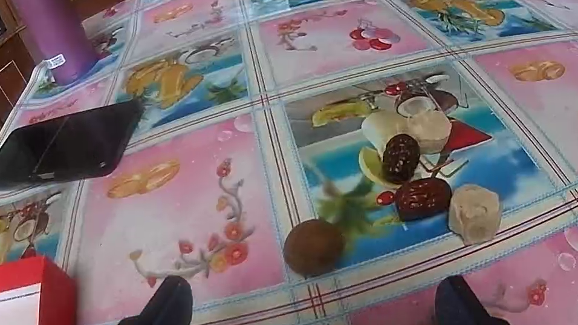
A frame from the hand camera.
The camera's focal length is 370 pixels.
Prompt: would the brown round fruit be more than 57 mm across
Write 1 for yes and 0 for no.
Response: 0

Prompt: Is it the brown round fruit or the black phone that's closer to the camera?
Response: brown round fruit

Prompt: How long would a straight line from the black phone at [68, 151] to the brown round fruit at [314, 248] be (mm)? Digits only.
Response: 220

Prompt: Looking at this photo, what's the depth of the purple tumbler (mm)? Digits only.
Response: 294

